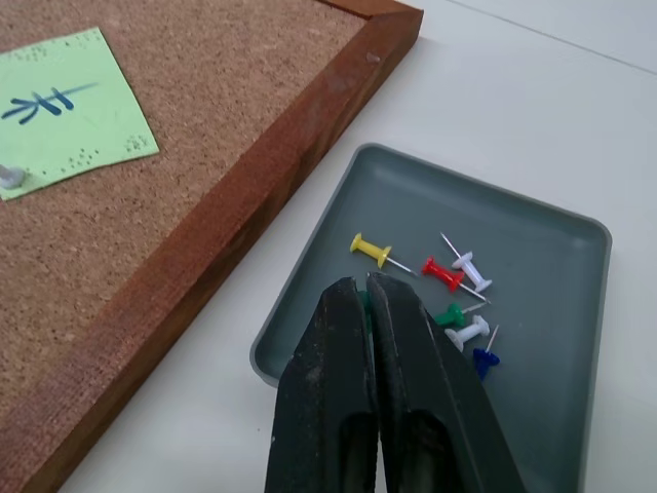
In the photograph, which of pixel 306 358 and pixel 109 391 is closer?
pixel 306 358

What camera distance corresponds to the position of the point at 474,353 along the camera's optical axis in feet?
0.440

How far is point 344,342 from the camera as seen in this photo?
0.067 metres

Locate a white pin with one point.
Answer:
(8,178)

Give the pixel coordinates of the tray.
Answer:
(534, 248)

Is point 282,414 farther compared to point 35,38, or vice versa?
point 35,38

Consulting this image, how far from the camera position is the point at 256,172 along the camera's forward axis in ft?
0.453

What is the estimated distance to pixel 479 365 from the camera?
0.133 metres

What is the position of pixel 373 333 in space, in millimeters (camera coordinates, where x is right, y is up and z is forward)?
(10, -17, 78)

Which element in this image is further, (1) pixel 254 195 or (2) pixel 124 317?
(1) pixel 254 195

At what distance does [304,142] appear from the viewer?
0.476 feet

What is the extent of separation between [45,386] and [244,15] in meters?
0.165

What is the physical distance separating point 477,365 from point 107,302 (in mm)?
118

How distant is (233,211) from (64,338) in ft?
0.198

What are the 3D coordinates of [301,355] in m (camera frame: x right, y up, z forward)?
(-0.004, -0.018, 0.068)

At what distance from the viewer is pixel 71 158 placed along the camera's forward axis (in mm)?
140

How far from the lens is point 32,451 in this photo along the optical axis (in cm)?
9.7

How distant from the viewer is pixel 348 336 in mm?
69
